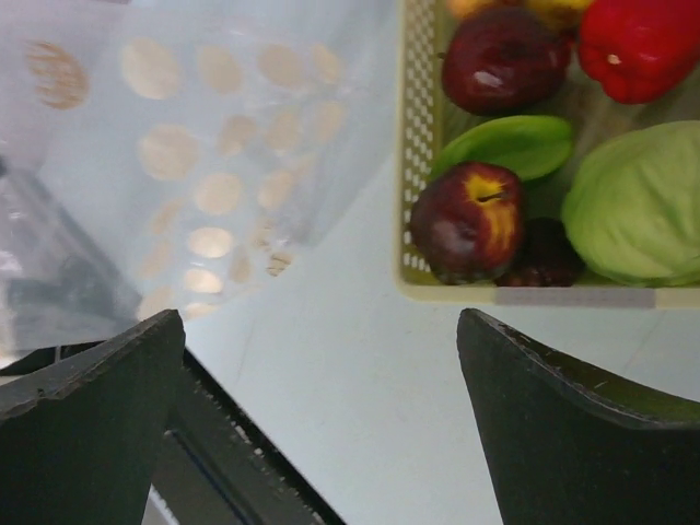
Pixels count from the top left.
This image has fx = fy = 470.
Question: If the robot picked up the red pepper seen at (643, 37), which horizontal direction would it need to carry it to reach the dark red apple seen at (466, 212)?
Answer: left

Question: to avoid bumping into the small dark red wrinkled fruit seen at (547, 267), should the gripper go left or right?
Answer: left

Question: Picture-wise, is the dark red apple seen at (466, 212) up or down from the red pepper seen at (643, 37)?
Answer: down

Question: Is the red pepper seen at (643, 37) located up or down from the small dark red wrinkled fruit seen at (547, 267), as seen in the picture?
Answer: up

